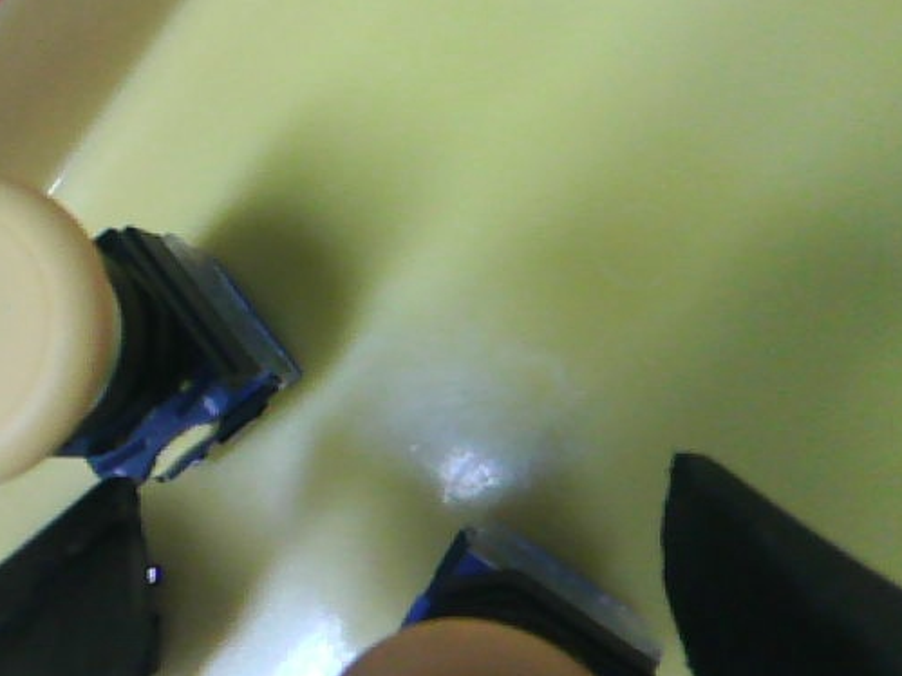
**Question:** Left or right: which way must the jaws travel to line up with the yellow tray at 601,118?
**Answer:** Right.

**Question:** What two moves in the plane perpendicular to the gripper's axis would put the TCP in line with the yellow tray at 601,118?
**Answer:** Right: 0.04 metres / up: 0.04 metres.

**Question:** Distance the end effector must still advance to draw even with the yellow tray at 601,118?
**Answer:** 0.08 metres.

